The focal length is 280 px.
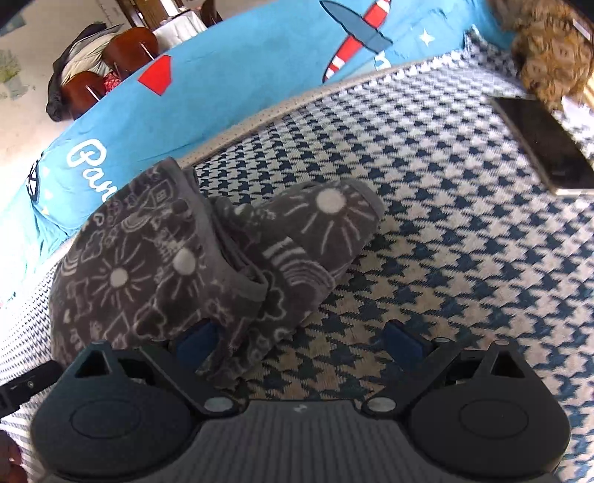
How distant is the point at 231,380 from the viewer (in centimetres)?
16.5

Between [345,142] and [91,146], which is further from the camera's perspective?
[91,146]

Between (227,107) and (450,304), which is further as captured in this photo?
(227,107)

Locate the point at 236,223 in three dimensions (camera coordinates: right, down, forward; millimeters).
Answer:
(-40, -24, 176)

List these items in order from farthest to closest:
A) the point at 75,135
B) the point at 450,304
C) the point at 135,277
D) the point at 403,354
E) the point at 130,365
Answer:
the point at 75,135, the point at 135,277, the point at 450,304, the point at 403,354, the point at 130,365

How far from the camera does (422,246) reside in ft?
0.580

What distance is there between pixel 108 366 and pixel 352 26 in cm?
46.1

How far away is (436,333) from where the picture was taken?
0.475 feet

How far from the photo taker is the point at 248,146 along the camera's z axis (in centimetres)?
32.6

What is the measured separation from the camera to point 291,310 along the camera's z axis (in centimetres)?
16.1

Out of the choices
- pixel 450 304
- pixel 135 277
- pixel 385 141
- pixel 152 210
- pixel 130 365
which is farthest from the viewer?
pixel 385 141

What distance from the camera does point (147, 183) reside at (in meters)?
0.224

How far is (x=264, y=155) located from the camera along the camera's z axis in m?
0.299

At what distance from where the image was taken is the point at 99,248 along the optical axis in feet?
0.637

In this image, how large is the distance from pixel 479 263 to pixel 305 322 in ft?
0.402

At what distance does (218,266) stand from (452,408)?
12.7 cm

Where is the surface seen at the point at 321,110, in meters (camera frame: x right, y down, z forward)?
(0.029, -0.190, 0.317)

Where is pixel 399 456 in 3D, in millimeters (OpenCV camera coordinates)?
(19, 36, 40)

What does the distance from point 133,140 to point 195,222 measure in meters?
0.283

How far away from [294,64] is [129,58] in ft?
4.702

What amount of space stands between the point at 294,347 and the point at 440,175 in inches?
6.91

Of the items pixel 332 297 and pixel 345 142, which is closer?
pixel 332 297

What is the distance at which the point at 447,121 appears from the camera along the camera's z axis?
9.13 inches
